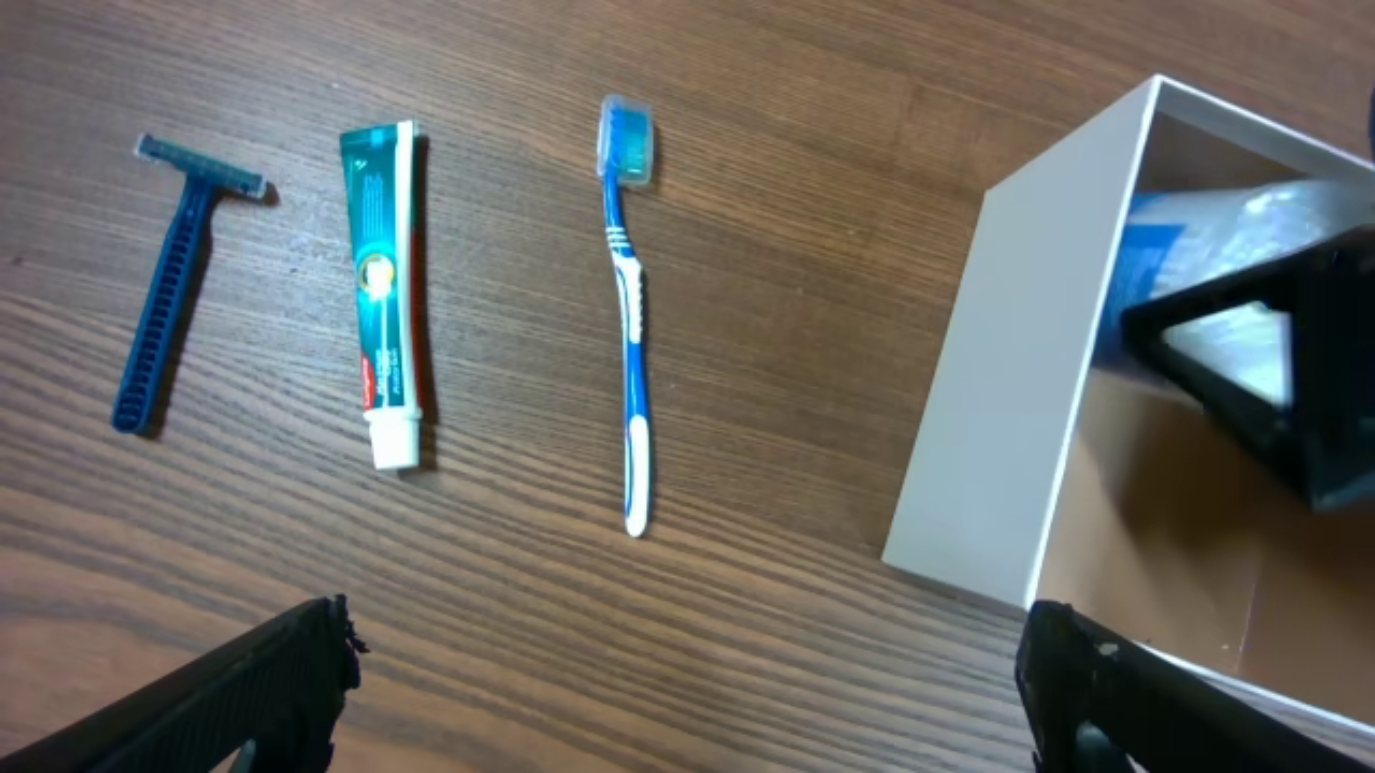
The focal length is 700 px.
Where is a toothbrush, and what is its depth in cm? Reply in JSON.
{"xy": [630, 310], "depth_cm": 29.2}
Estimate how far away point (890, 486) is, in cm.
30.8
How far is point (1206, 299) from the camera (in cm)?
20.2
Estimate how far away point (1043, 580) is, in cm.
31.2
